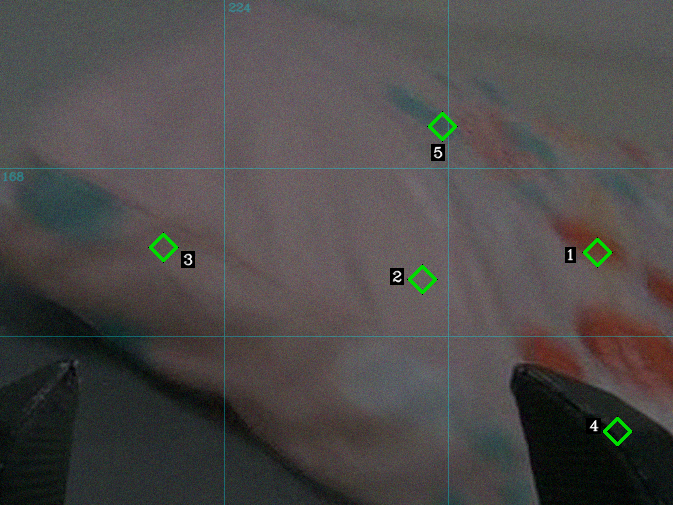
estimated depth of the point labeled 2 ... 0.261 metres
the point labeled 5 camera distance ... 0.346 metres
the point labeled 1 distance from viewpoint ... 0.320 metres
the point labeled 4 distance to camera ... 0.091 metres
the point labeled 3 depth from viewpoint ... 0.234 metres
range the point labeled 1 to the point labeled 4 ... 0.241 metres
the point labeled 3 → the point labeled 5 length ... 0.161 metres
